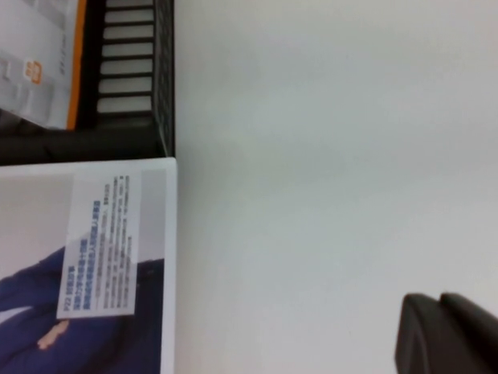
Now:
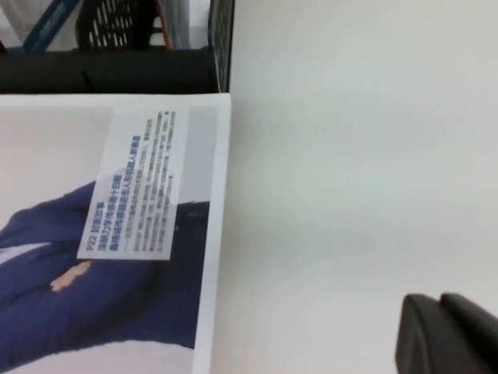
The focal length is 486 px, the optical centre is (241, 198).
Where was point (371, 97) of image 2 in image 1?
[299, 134]
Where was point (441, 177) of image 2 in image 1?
[357, 207]
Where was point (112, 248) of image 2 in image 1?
[85, 307]
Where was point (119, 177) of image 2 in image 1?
[85, 241]
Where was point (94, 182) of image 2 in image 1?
[64, 247]
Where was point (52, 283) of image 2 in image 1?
[39, 342]
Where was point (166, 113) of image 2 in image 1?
[121, 177]
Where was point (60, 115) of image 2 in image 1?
[27, 185]
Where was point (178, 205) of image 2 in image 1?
[138, 264]
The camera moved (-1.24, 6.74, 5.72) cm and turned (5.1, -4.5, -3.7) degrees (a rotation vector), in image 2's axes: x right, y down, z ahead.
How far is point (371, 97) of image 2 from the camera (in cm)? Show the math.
Match in image 1: (299, 134)
Lens distortion: small
With the camera's turn undone = (299, 134) rotated by (-5.1, 4.5, 3.7) degrees = (340, 182)
Parallax in y = 182 - 97 = 85 px
Pixels from centre = 182 - 198 = -16 px
Depth = (focal length · move down - pixels from centre · move ahead) / parallax = (486 · 6.74 - (-16) · 5.72) / 85 = (3275.64 - (-91.52)) / 85 = 3367.16 / 85 = 39.6 cm
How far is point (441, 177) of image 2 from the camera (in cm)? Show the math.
Match in image 1: (357, 207)
Lens distortion: small
With the camera's turn undone = (357, 207) rotated by (-5.1, 4.5, 3.7) degrees = (397, 260)
Parallax in y = 260 - 177 = 83 px
Pixels from centre = 260 - 198 = 62 px
Depth = (focal length · move down - pixels from centre · move ahead) / parallax = (486 · 6.74 - 62 · 5.72) / 83 = (3275.64 - 354.64) / 83 = 2921 / 83 = 35.2 cm
